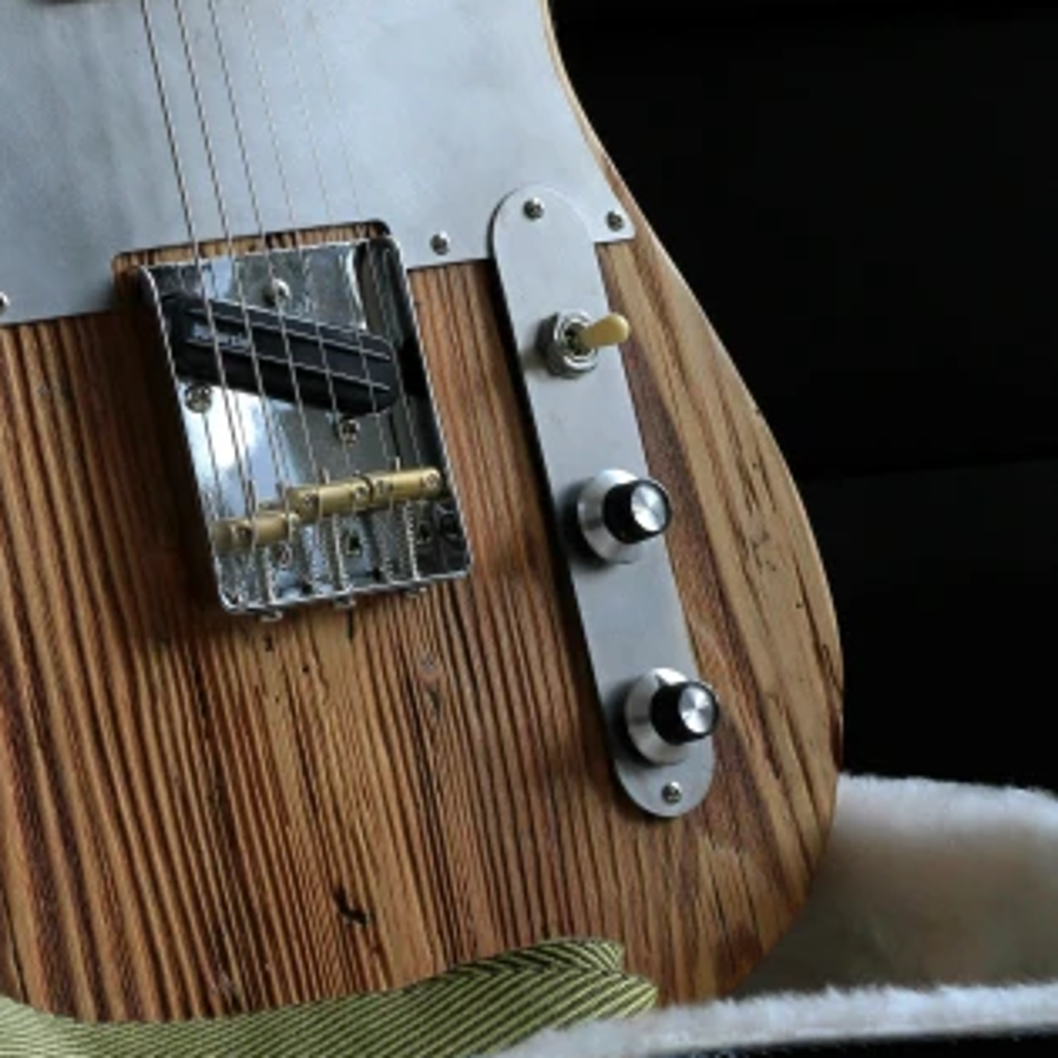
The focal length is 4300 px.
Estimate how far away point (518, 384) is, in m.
1.16
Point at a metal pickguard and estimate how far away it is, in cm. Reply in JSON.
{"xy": [260, 58], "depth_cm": 114.4}
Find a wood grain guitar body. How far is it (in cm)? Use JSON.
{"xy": [62, 455], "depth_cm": 109.0}
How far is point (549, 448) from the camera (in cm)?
115.6
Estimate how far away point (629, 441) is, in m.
1.17
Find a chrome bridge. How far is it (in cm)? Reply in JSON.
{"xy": [307, 424], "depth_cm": 111.6}
